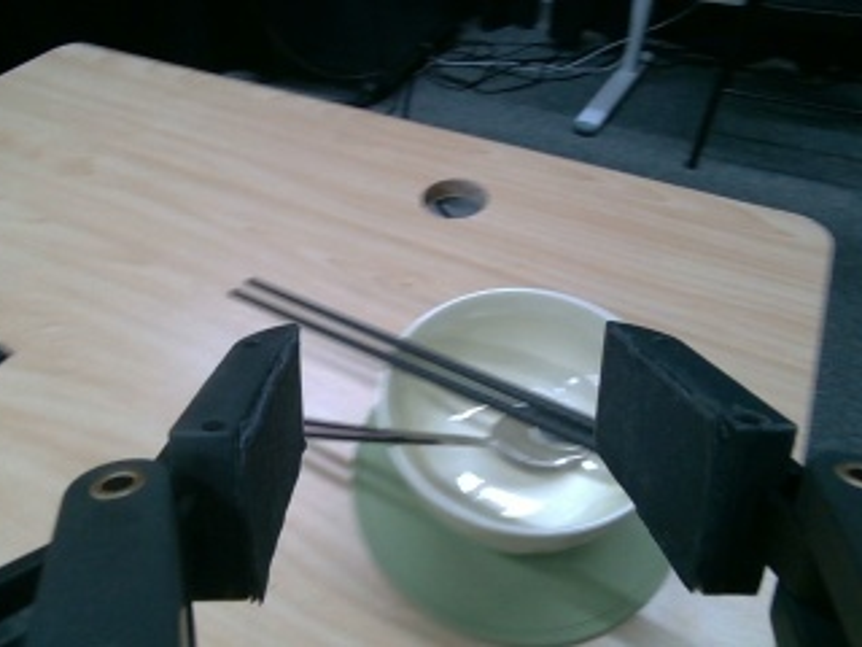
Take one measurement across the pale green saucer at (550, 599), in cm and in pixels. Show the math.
Real size: about 12.9 cm
Edge pixels: (361, 523), (644, 601)
Size in pixels = sqrt((644 - 361)^2 + (601 - 523)^2) = 294 px
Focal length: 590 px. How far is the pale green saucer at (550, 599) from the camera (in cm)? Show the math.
Distance from the camera = focal length * real size / size in pixels = 590 * 12.9 / 294 = 25.9 cm
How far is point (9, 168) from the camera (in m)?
0.512
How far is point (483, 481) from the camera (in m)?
0.274
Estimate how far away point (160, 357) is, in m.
0.359
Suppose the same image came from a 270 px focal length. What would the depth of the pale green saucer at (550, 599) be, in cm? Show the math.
Distance from the camera = focal length * real size / size in pixels = 270 * 12.9 / 294 = 11.8 cm
